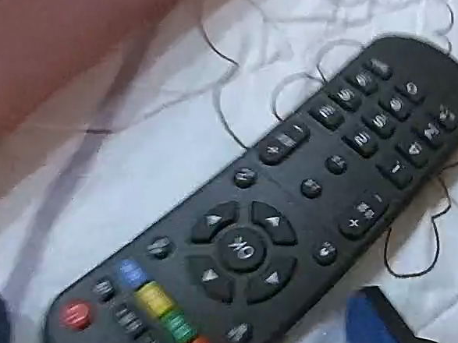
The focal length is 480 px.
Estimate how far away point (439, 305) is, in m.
0.107
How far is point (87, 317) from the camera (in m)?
0.108
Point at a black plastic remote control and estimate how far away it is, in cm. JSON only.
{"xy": [151, 333], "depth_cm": 10.5}
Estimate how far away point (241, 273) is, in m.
0.110
